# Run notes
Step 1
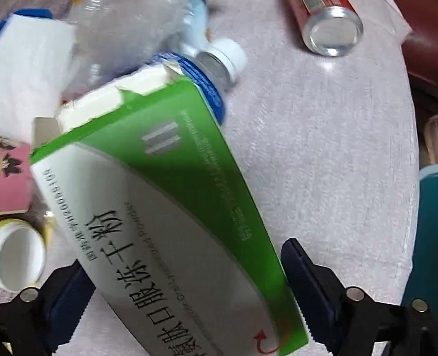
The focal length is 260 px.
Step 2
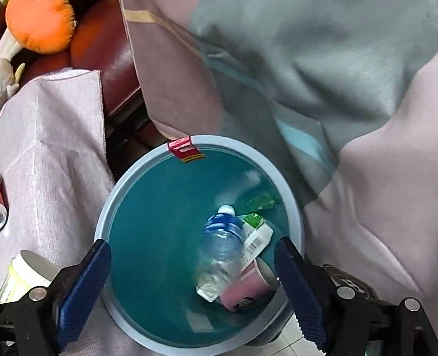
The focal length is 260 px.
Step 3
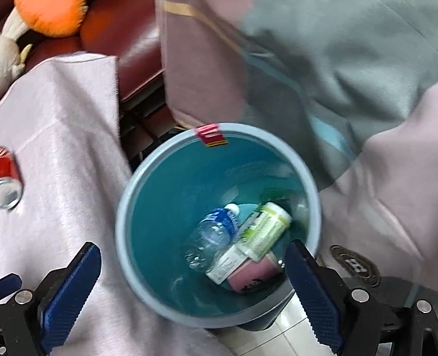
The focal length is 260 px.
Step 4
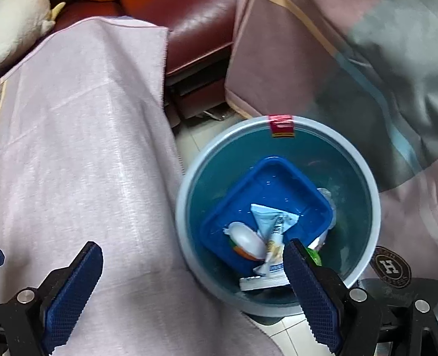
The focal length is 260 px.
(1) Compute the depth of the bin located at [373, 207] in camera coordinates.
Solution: 0.244 metres
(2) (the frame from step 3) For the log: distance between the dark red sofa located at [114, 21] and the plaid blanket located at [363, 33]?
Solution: 0.617 metres
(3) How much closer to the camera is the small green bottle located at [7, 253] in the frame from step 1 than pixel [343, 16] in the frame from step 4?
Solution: 0.070 metres
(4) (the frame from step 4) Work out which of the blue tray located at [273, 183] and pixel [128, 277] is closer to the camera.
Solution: Pixel [128, 277]
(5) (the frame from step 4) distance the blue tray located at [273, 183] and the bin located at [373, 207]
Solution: 0.133 metres
